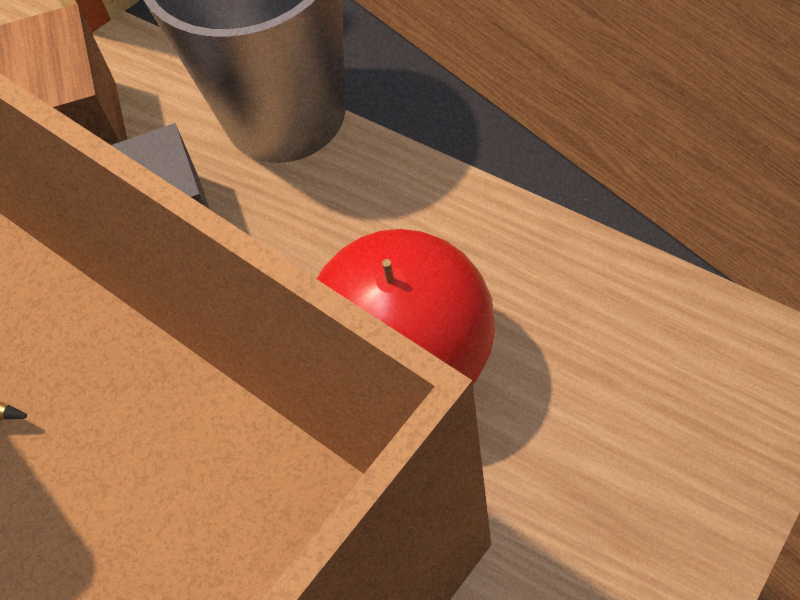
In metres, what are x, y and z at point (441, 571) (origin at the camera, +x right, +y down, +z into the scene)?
(0.012, 0.076, 0.333)

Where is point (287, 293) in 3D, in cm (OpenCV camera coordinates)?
(-2.7, -0.2, 28.4)

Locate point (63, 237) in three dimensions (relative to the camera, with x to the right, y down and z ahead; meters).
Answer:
(-0.114, -0.021, 0.404)

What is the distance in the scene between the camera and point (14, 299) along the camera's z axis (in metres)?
0.427

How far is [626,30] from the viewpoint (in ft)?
4.548

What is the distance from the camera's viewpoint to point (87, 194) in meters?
0.337

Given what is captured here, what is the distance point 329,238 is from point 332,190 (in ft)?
0.068

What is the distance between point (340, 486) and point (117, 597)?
7.7 centimetres

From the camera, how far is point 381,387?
293 mm

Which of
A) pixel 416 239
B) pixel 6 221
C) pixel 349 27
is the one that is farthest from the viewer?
pixel 349 27

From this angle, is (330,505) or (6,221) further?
(6,221)

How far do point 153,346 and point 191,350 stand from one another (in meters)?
0.014

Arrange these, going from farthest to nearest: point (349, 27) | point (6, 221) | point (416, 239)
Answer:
point (349, 27), point (6, 221), point (416, 239)

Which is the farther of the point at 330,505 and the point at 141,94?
the point at 141,94

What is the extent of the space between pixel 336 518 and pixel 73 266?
0.707ft

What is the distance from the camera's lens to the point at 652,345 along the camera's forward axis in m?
0.396

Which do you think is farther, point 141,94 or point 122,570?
point 141,94

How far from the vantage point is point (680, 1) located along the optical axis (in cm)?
139.9

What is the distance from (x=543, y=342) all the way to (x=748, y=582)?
0.100 meters

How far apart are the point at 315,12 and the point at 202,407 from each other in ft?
0.442

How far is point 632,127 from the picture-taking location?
131.9 centimetres

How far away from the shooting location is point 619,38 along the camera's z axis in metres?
1.381

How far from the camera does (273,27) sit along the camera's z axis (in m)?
0.372
